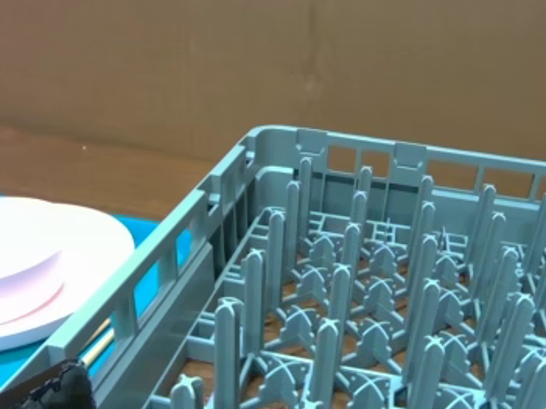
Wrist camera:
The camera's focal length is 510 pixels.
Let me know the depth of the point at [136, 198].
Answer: Its depth is about 0.567 m.
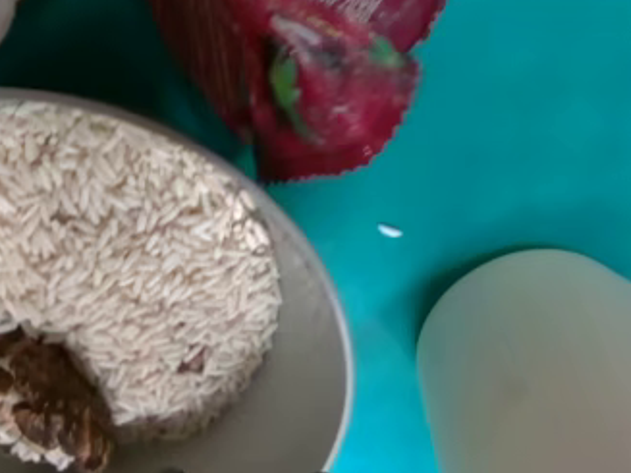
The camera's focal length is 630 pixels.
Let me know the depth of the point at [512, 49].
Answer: Its depth is about 0.146 m.
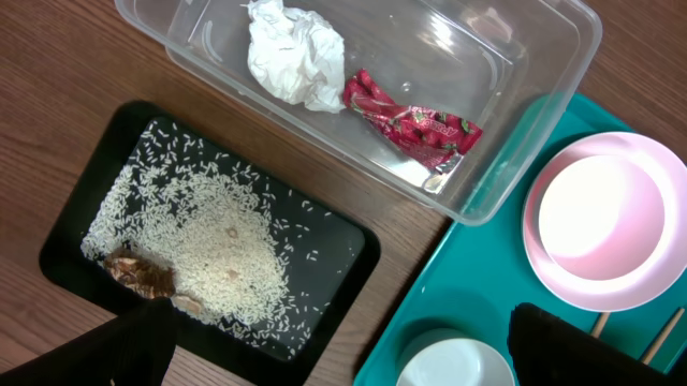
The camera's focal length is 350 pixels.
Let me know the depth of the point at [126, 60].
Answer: Its depth is about 0.333 m.
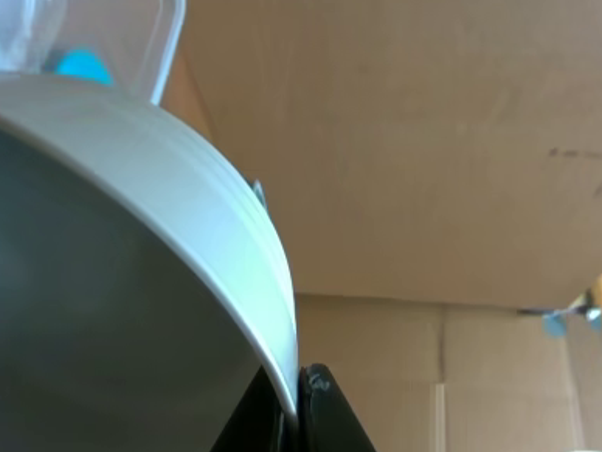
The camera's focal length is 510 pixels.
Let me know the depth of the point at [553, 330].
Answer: Its depth is about 1.250 m.
